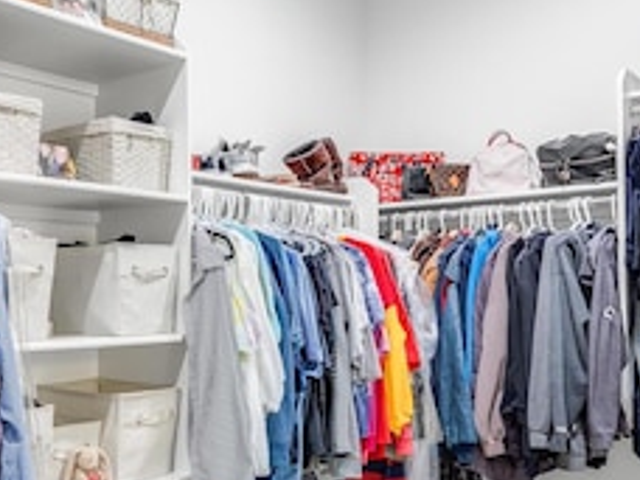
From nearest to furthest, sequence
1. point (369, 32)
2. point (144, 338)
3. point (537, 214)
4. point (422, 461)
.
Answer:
point (144, 338)
point (422, 461)
point (537, 214)
point (369, 32)

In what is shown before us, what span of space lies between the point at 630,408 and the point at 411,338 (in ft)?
2.59

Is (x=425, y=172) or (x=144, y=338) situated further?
(x=425, y=172)

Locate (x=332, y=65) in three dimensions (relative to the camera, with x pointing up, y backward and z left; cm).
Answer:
(77, -398, -2)

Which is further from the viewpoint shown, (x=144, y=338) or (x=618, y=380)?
(x=618, y=380)

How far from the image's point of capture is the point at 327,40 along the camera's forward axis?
3.94 metres

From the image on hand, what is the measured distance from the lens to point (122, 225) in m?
2.49

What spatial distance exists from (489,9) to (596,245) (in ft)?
4.17

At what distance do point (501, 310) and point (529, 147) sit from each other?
3.13 ft

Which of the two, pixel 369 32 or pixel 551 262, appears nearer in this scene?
pixel 551 262

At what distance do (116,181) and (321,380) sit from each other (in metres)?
0.85

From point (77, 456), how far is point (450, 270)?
1715 millimetres

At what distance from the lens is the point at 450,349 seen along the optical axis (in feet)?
10.6

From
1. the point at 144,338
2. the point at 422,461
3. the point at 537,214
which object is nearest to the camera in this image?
the point at 144,338

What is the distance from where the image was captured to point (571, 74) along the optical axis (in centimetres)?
377

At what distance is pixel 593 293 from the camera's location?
3.15m

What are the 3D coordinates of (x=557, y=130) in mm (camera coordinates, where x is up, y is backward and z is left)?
(425, -3783, -893)

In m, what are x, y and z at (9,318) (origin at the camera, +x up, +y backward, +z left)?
(-0.16, -1.66, 0.65)

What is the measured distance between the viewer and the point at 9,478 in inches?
61.5

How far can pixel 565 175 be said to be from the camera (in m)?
3.45

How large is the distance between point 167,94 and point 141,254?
20.7 inches

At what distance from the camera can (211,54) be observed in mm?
3195

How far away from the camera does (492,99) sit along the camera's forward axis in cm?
393
